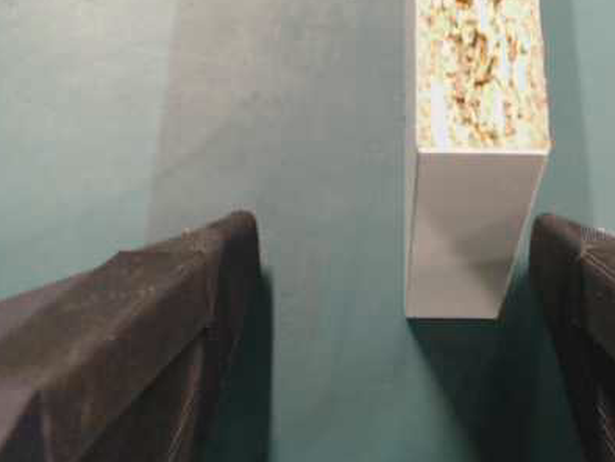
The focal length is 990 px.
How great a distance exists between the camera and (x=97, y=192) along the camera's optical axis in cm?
15.3

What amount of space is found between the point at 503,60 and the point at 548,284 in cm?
4.8

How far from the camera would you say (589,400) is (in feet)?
0.428

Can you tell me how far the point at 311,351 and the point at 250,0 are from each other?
0.205ft

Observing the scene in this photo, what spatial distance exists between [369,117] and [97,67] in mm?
45

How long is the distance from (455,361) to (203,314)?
37 millimetres

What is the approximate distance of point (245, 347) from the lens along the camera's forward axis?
14.2cm

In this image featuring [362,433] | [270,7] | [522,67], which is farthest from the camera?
[270,7]

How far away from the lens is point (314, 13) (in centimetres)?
16.5

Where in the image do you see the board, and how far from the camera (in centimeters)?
(473, 231), 13.2 centimeters

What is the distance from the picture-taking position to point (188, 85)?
161 mm

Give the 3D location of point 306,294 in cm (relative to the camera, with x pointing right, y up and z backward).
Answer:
(0.0, -0.9, -14.5)

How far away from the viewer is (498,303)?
0.482ft

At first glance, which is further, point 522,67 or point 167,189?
point 167,189

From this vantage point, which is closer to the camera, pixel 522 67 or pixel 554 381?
pixel 522 67

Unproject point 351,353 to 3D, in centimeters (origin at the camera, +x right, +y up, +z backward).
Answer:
(0.6, -1.7, -14.1)

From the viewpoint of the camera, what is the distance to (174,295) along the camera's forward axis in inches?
4.43

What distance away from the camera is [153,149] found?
6.14 inches
